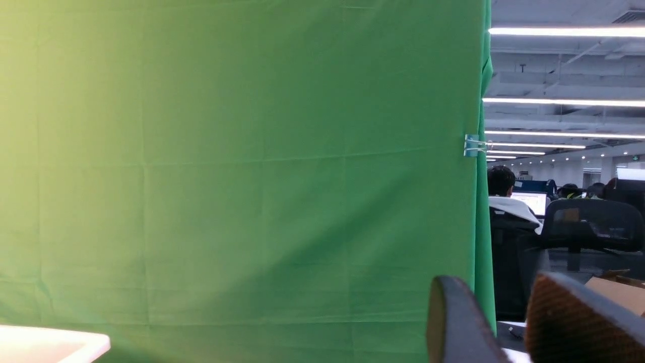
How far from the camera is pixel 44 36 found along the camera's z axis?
0.692 m

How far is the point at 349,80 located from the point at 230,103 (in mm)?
181

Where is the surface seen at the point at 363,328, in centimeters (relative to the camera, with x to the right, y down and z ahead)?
(4.7, 21.1, 69.4)

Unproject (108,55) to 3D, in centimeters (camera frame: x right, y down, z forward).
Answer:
(-33.4, -20.2, 68.8)

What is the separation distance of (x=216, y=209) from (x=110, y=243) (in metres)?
0.177

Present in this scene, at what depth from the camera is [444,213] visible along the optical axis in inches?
26.40

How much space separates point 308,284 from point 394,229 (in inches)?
6.14

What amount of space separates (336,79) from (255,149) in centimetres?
15.9

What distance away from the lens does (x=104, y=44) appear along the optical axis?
2.254 feet

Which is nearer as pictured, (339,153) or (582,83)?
(339,153)

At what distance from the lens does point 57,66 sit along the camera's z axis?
0.695 metres

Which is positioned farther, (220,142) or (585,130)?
(585,130)

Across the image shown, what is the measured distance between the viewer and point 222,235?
70.0 centimetres

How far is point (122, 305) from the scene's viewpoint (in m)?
0.721

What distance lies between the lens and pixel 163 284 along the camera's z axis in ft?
2.340

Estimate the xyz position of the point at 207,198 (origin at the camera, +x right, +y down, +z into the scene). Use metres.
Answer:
(-0.189, 0.013, 0.697)

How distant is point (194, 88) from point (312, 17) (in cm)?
20.3

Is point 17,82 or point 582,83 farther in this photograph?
point 582,83

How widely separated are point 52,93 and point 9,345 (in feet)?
1.295

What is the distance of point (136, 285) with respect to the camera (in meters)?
0.716

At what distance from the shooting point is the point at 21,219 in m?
0.719
